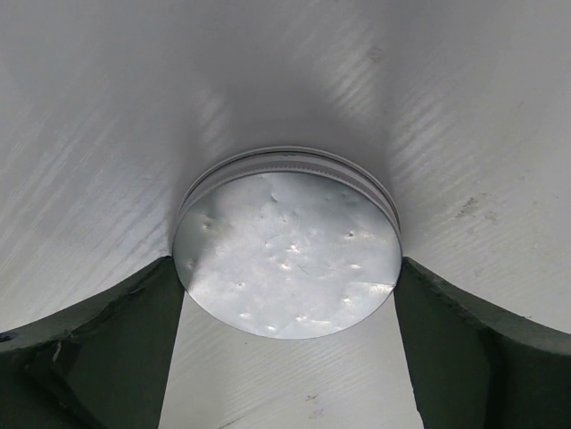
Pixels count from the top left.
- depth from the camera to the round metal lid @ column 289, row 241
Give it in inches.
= 5.0
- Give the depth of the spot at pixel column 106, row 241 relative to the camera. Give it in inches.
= 6.0
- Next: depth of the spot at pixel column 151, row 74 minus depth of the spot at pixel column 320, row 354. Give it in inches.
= -3.2
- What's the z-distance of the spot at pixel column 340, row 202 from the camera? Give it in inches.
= 4.7
